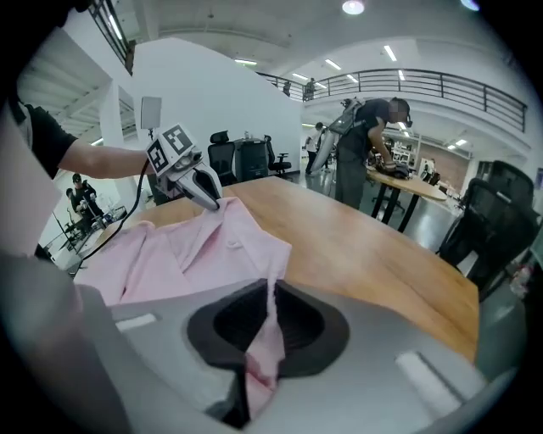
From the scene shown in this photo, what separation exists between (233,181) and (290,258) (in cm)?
178.9

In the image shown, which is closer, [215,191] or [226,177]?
[215,191]

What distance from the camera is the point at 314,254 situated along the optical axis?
25.0cm

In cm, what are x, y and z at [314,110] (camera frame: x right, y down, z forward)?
(173.3, -446.3, 427.6)

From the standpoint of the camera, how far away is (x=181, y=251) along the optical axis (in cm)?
24.8

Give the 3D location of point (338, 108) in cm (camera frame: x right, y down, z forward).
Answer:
(242.7, -407.4, 357.7)

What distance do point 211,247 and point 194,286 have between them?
0.294ft

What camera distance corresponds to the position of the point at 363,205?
2064 mm

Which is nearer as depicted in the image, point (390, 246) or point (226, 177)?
point (390, 246)

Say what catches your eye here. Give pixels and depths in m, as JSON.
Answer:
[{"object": "bare worktop", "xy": [373, 253], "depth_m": 0.235}, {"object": "shirt", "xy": [187, 253], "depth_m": 0.241}]

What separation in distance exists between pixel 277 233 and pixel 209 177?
21.1 cm

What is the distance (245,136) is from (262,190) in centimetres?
223.7

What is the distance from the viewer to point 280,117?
290.9cm

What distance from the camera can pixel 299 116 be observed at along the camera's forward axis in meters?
3.26

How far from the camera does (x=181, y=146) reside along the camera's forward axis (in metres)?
0.20

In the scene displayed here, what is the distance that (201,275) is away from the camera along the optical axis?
202 mm

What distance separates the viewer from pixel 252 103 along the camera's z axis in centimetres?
234.3

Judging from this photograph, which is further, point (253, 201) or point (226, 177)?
point (226, 177)
